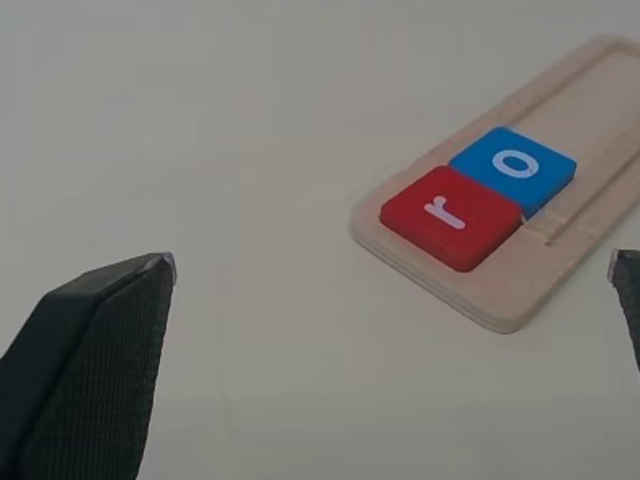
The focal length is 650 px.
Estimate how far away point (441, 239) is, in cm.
17.8
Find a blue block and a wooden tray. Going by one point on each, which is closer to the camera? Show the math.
Blue block: at (518, 167), depth ≈ 20.1 cm
Wooden tray: at (621, 105), depth ≈ 23.6 cm
Comparison: 20.1 < 23.6
Closer: blue block
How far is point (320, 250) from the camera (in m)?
0.188
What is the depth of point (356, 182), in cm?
21.2
